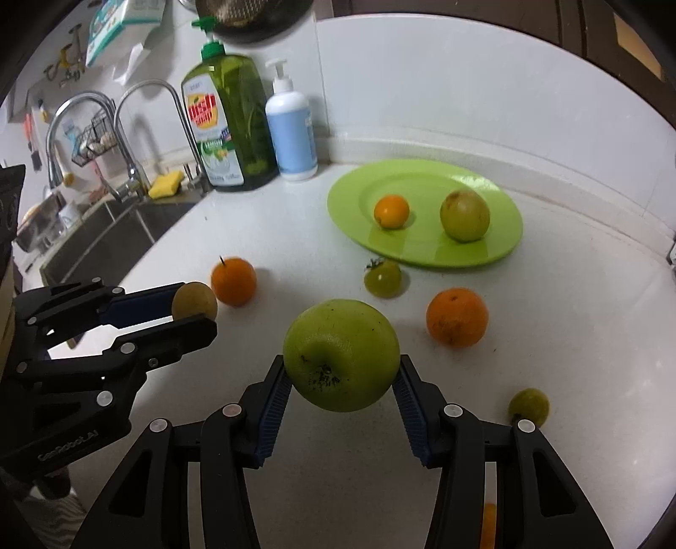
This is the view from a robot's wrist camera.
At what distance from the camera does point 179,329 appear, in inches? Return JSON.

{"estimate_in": 4.0}

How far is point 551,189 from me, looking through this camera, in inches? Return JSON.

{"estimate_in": 10.7}

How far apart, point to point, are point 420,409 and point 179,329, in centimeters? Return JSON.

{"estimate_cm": 10.6}

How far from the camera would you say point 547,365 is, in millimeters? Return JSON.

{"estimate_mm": 146}

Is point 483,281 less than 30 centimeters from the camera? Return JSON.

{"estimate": true}

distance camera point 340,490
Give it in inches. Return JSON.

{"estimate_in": 4.6}

